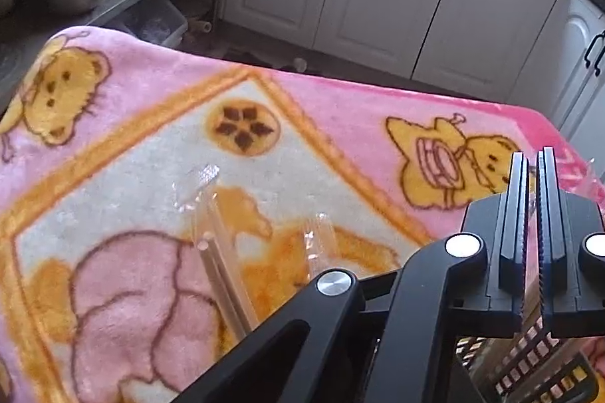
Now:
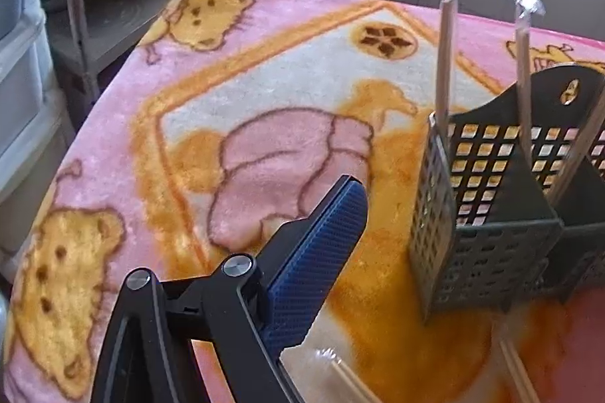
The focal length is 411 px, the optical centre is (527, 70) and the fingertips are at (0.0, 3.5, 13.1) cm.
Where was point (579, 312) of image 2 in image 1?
out of view
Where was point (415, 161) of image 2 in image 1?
[268, 305]
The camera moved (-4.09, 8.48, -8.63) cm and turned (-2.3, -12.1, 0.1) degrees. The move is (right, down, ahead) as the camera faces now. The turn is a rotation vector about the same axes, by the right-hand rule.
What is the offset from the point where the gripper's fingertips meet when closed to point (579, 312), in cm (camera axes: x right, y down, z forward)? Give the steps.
Match in image 1: out of view, so can't triangulate
Estimated depth ≈ 27.2 cm
Right of the camera ≈ 4.0 cm
Down from the camera ≈ 18.4 cm
From the fingertips = (right, down, depth) - fingertips = (4.0, 18.4, 27.2) - (0.0, 3.5, 13.1) = (4.0, 14.9, 14.1) cm
Between the fingers? no
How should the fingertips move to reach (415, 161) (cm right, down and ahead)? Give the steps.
Match in image 1: (268, 305)
Lens distortion: too large to triangulate
Estimated depth ≈ 35.3 cm
Right of the camera ≈ -10.0 cm
Down from the camera ≈ 8.2 cm
From the fingertips = (right, down, depth) - fingertips = (-10.0, 8.2, 35.3) - (0.0, 3.5, 13.1) = (-10.0, 4.7, 22.2) cm
Between the fingers? no
